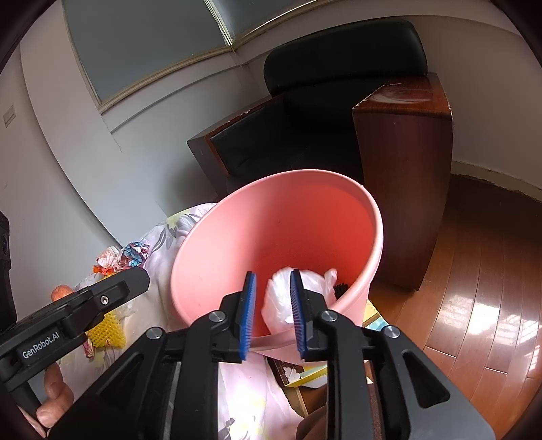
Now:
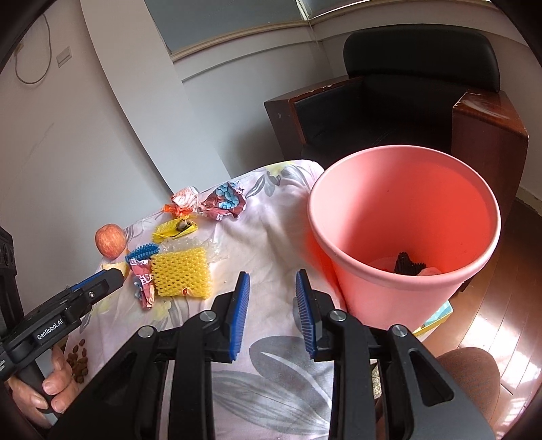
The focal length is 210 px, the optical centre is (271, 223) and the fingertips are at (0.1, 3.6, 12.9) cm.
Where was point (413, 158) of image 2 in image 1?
[294, 184]
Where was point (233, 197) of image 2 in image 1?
[137, 255]
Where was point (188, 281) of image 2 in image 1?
[108, 334]
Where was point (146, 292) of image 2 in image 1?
[86, 344]
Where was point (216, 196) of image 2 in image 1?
[125, 256]
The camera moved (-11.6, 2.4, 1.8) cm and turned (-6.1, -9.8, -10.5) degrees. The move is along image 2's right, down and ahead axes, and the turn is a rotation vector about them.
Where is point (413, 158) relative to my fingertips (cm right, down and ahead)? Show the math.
In image 1: (294, 184)
Lens distortion: too large to triangulate
Estimated depth ≈ 24.1 cm
Right of the camera ≈ 20.4 cm
Down from the camera ≈ -9.3 cm
From the fingertips = (right, down, depth) - fingertips = (20.4, -9.3, 24.1) - (0.1, 3.6, 12.9) = (20.3, -12.9, 11.2) cm
Would closing now pinch that exact spot? no
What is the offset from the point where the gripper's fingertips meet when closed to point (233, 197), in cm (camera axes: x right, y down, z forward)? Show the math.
In image 1: (137, 255)
Lens distortion: too large to triangulate
Estimated depth ≈ 31.5 cm
Right of the camera ≈ -5.9 cm
Down from the camera ≈ -4.0 cm
From the fingertips = (right, down, depth) - fingertips = (-5.9, -4.0, 31.5) - (0.1, 3.6, 12.9) = (-6.0, -7.6, 18.6) cm
Would closing now pinch that exact spot? no
